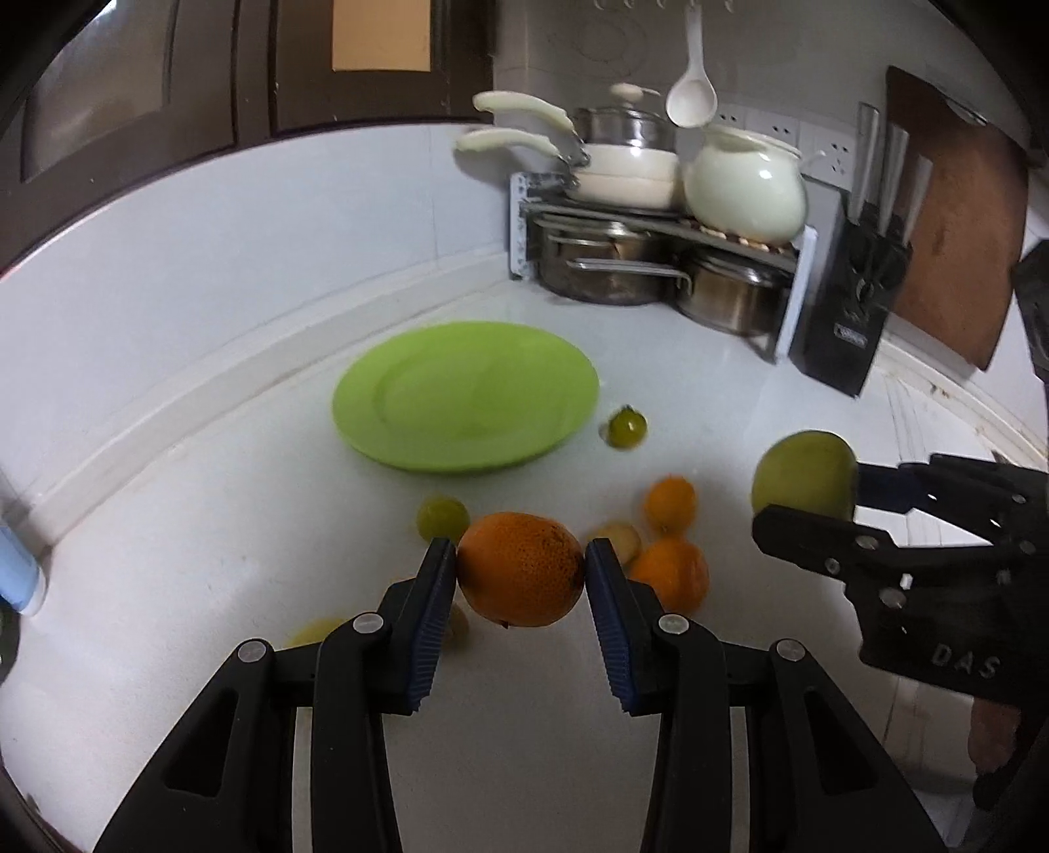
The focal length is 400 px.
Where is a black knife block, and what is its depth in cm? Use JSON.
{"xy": [845, 315], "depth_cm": 32.8}
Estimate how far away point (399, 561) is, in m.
0.218
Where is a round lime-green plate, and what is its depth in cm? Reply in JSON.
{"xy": [466, 394], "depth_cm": 33.7}
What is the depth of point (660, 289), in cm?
51.8
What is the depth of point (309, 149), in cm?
28.1
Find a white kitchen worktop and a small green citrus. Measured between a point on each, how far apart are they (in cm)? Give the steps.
White kitchen worktop: pixel (215, 526), depth ≈ 22.7 cm
Small green citrus: pixel (628, 428), depth ≈ 28.0 cm
Difference in the image plane ≈ 30.6 cm
Depth difference = 28.0 - 22.7 = 5.3 cm
Distance = √(difference in the image plane² + depth difference²) = √(30.6² + 5.3²) = 31.1 cm
